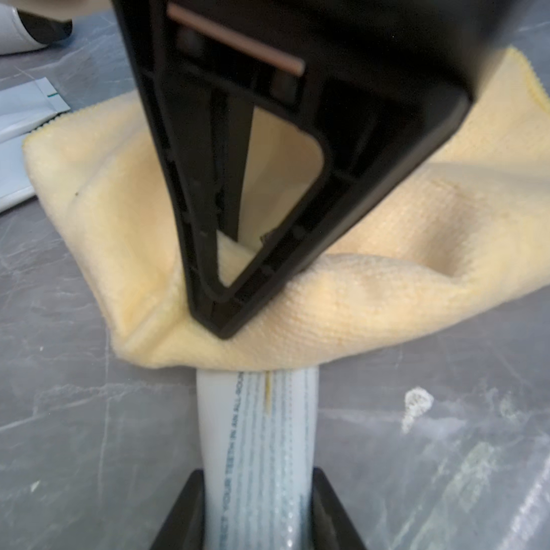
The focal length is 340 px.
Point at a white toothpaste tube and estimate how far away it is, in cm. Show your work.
Position in the image: (257, 409)
Endpoints: (204, 485), (311, 485)
Apparent span = 311 − 204 = 107 px
True span ≈ 2.8 cm
Distance from the camera = focal length × true span ÷ apparent span = 340 × 2.8 ÷ 107 = 8.9 cm
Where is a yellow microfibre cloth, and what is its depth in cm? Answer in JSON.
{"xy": [518, 208], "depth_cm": 10.0}
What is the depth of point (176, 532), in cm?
7.1
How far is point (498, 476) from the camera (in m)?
0.097
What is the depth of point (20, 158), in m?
0.174
